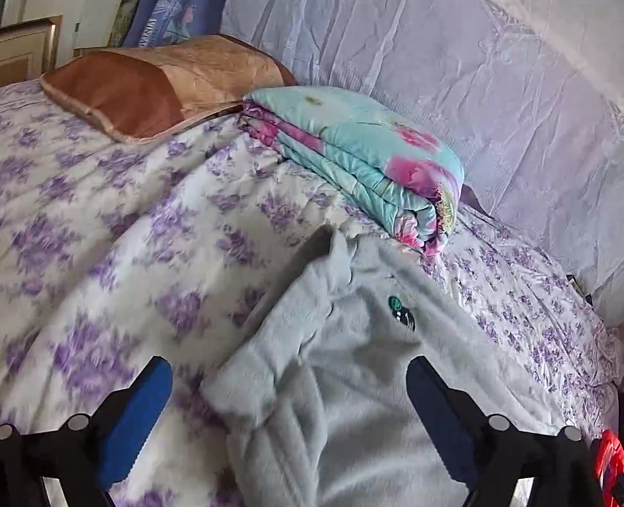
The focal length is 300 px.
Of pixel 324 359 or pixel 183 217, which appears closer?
pixel 324 359

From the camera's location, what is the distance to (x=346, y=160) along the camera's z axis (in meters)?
0.50

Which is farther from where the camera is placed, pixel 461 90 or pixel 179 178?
pixel 461 90

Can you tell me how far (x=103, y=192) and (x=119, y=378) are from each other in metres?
0.22

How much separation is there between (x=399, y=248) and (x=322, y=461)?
35.6cm

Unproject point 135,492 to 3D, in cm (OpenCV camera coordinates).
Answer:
(-10.7, 14.6, 11.7)

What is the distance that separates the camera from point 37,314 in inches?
6.25

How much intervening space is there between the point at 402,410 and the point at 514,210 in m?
0.76

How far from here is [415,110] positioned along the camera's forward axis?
2.449 feet

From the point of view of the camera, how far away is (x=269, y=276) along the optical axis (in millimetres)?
312

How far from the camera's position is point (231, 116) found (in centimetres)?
52.6

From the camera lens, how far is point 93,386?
0.15m

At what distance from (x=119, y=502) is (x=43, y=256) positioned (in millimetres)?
216

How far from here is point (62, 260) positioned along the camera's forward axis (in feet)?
0.67

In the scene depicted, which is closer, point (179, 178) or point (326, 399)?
point (326, 399)

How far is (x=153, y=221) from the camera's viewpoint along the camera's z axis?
0.894 feet

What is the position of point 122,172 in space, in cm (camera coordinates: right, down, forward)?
(-23.2, -10.6, 31.2)
